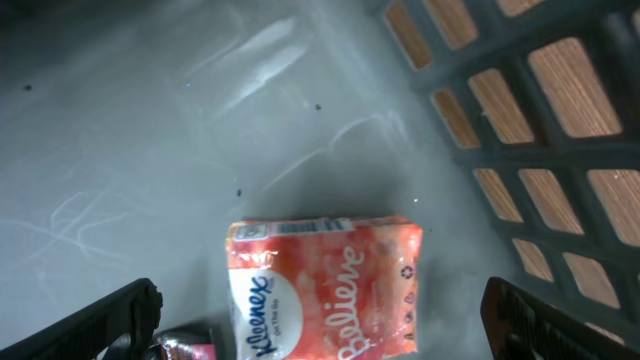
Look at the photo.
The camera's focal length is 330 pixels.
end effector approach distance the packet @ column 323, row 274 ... 2 cm
